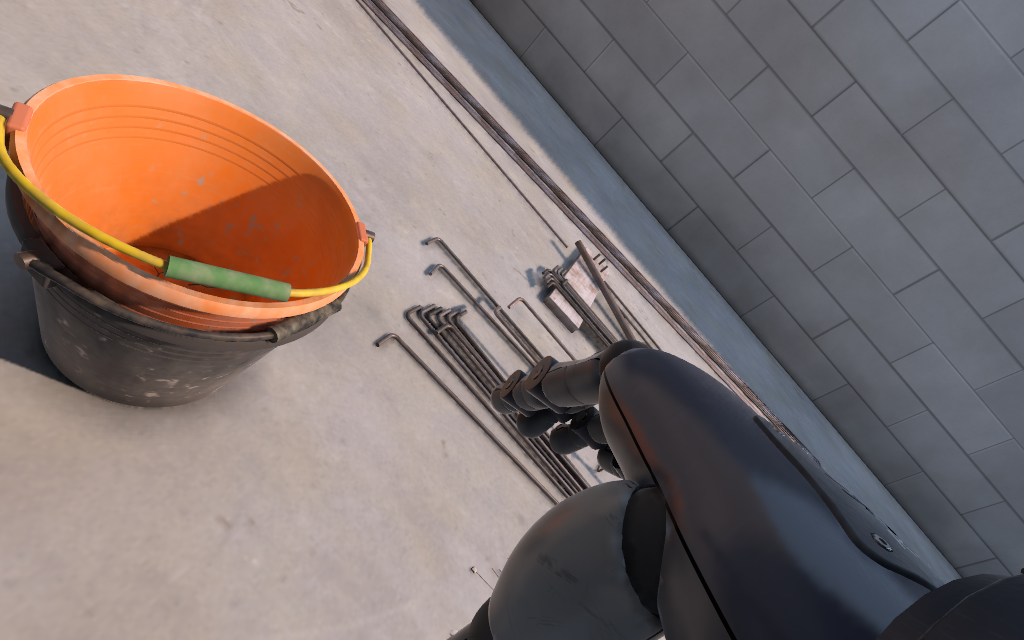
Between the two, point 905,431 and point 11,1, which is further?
point 905,431

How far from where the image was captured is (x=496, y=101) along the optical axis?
195.9 centimetres

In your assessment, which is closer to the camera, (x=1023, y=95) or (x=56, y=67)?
(x=56, y=67)

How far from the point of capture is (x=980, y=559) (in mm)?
2631

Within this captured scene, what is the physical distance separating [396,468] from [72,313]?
1.356 feet

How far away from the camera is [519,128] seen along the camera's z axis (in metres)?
1.961

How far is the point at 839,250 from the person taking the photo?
238.3 centimetres

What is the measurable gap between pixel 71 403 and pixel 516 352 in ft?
2.375

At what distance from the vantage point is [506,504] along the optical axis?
80.0 cm

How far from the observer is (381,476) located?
678mm

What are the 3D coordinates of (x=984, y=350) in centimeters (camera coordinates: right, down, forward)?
(217.7, 14.1, 230.1)

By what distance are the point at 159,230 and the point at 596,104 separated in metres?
2.381

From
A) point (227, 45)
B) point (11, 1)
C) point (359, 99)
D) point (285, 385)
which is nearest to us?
point (285, 385)

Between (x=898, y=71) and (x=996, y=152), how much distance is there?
1.689ft

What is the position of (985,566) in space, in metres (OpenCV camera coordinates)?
(2.497, 1.300, 2.634)

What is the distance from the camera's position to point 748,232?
2508 millimetres

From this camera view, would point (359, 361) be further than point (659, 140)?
No

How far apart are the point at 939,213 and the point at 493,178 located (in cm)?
204.6

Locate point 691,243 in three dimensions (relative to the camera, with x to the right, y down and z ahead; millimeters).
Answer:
(946, -403, 2631)

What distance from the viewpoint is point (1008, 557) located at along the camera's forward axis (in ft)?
8.447

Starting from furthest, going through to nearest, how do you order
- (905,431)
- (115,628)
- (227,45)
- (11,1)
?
(905,431) > (227,45) > (11,1) > (115,628)

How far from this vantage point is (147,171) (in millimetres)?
530

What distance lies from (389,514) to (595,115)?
241.6cm
